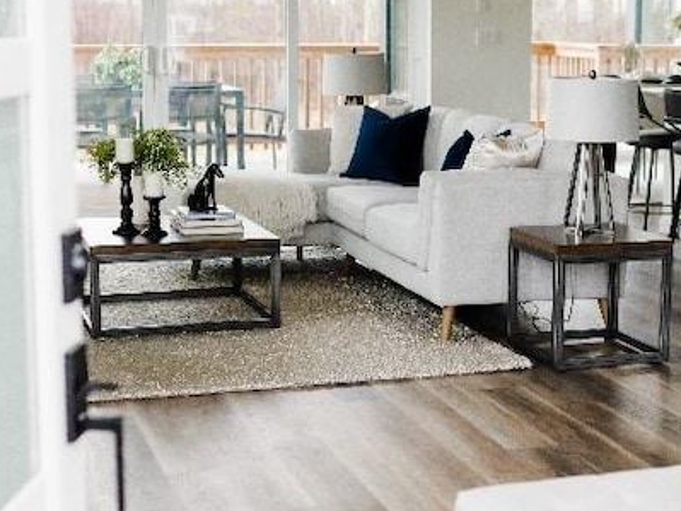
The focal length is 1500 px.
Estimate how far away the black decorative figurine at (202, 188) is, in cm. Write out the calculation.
Opposite edges: (212, 162), (203, 214)
Real span ≈ 23.6 cm
Apparent span = √((212 - 203)² + (214 - 162)²) = 53 px
Depth = focal length × real span / apparent span = 1500 × 23.6 / 53 = 667.9 cm
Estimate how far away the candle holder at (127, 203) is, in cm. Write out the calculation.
Opposite edges: (127, 163), (127, 243)
Real span ≈ 33.8 cm
Apparent span = 243 - 163 = 80 px
Depth = focal length × real span / apparent span = 1500 × 33.8 / 80 = 633.7 cm
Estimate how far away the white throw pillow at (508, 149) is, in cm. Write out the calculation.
Opposite edges: (470, 151), (543, 147)
Real span ≈ 31.4 cm
Apparent span = √((543 - 470)² + (151 - 147)²) = 73 px
Depth = focal length × real span / apparent span = 1500 × 31.4 / 73 = 645.2 cm
